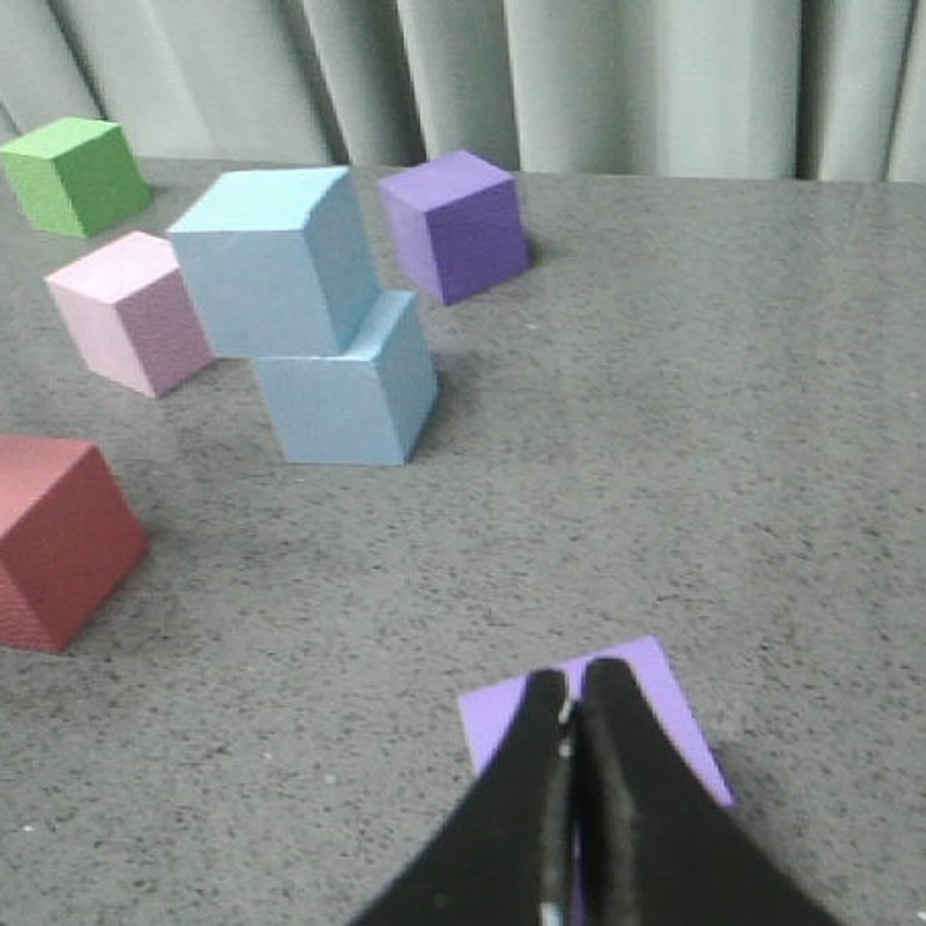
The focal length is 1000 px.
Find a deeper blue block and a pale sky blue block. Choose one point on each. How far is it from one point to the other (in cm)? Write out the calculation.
Deeper blue block: at (351, 388), depth ~ 44.7 cm
Pale sky blue block: at (274, 258), depth ~ 41.0 cm
Difference across the image ~ 5.5 cm
Depth difference = 44.7 - 41.0 = 3.7 cm
Straight-line distance = sqrt(difference across the image**2 + depth difference**2) = sqrt(5.5**2 + 3.7**2) = 6.6 cm
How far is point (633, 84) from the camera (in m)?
0.693
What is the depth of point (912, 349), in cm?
50.0
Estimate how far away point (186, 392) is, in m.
0.543
